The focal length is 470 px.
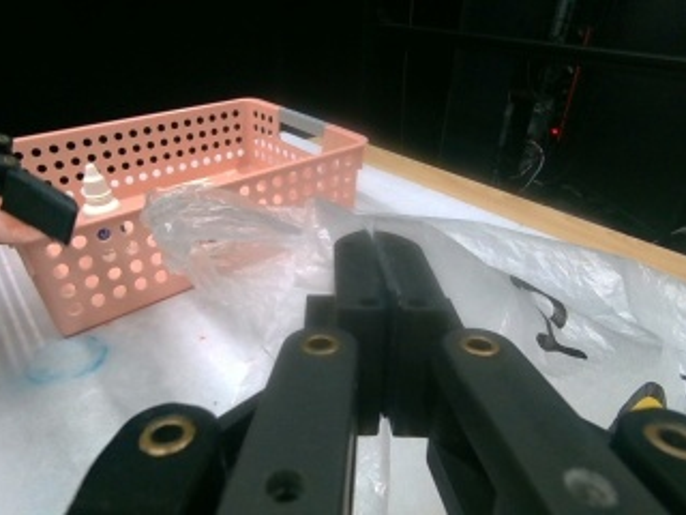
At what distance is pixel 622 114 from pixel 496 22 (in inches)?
23.36

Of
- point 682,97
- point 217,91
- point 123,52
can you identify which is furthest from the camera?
point 682,97

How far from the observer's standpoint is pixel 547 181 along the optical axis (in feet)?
6.411

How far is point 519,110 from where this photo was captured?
177.9 centimetres

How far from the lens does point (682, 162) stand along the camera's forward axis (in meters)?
1.475

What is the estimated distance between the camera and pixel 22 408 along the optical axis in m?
0.262

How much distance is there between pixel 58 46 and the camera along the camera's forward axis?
0.836m

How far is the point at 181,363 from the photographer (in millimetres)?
294

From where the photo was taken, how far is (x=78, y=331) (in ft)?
1.035

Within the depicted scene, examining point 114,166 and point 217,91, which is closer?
point 114,166

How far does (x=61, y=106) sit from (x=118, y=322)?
735mm

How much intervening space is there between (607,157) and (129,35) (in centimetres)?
162.3

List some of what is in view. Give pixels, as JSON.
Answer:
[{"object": "film", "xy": [236, 228]}]

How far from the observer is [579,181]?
6.099ft

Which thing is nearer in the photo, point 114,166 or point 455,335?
point 455,335

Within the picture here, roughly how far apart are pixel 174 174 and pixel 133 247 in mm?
227

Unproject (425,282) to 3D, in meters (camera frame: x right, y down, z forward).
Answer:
(0.015, 0.005, 0.088)

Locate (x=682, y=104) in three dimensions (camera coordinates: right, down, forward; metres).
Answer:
(1.061, -0.479, 1.461)
